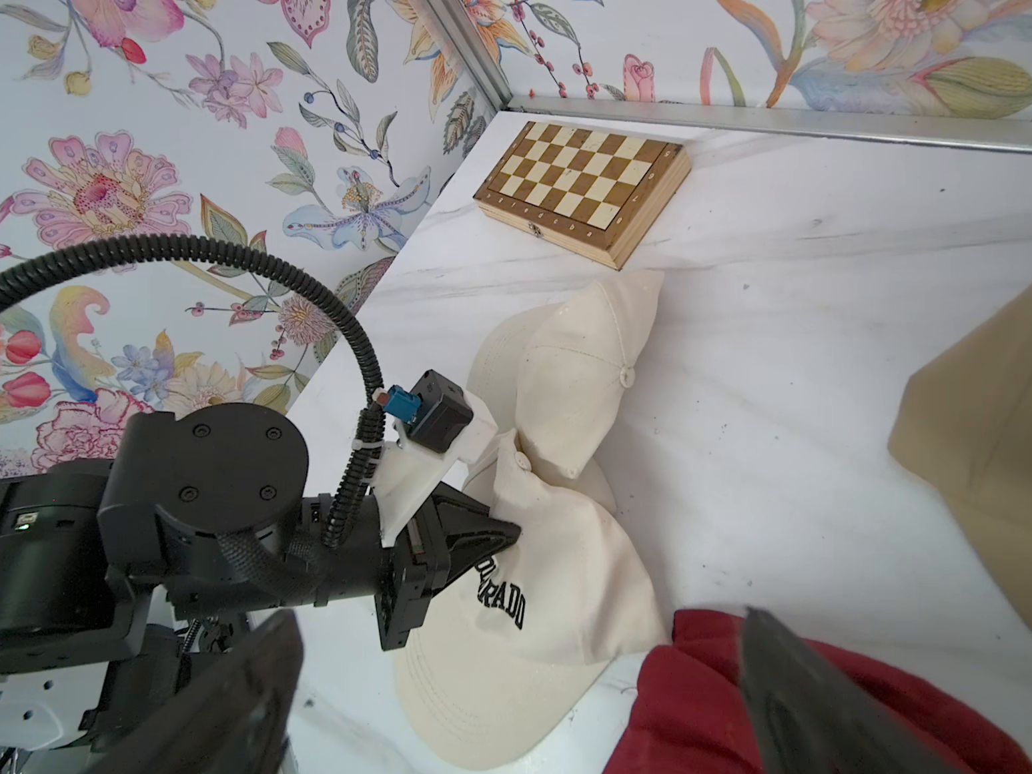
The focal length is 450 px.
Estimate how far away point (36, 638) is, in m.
0.178
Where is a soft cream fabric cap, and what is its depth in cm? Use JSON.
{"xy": [526, 629], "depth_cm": 29.8}
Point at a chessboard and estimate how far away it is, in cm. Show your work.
Pixel: (584, 187)
Endpoints: (557, 243), (603, 131)
Size in the image = √((603 - 557)² + (243 - 131)²) = 121 px
Actual size ≈ 12.9 cm
Depth = focal length · actual size / size in the image = 450 · 12.9 / 121 = 48.0 cm
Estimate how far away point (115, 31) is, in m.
0.464
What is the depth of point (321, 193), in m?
0.646
